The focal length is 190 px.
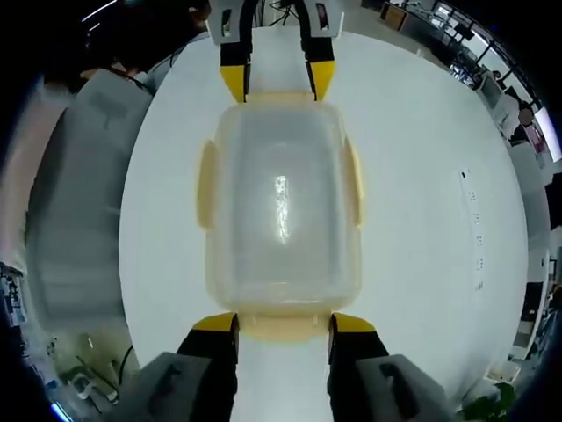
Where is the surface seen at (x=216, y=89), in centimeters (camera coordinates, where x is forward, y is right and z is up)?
(23.5, -11.1, 22.8)

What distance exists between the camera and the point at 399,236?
0.194 metres

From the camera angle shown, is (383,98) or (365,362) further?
(383,98)

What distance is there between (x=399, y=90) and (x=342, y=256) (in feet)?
1.150

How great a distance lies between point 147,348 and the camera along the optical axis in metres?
0.170

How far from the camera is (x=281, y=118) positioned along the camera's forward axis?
0.220 m

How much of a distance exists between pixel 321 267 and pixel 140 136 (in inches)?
13.84

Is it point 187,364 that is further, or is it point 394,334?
point 394,334

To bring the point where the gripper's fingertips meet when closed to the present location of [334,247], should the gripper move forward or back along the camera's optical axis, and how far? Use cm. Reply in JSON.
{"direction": "forward", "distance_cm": 6.6}

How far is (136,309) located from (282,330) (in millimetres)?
221

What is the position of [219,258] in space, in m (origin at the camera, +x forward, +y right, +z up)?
(0.191, -0.069, -0.037)

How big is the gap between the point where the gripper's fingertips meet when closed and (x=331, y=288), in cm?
7.2

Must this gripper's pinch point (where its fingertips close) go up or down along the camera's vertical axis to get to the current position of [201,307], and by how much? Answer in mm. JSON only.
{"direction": "down", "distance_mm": 39}

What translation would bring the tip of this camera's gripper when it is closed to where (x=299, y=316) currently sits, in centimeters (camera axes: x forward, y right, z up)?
(-1.9, 0.0, -0.3)

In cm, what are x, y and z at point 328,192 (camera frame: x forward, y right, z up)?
(20.3, 5.2, 3.6)

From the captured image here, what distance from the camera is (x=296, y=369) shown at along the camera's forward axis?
17.0 centimetres

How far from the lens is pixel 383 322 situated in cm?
17.8

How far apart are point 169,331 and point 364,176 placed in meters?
0.317

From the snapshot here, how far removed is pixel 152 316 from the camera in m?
0.180

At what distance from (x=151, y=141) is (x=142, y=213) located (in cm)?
12.2

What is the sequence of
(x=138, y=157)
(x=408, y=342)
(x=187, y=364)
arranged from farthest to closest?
(x=138, y=157)
(x=408, y=342)
(x=187, y=364)

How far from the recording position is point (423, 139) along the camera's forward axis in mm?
219

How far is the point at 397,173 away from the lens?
0.681ft

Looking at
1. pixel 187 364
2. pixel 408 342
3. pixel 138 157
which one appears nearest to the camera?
pixel 187 364

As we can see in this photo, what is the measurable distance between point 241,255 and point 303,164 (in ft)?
0.406

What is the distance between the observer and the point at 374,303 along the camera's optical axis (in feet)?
0.599

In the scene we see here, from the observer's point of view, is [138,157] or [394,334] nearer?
[394,334]
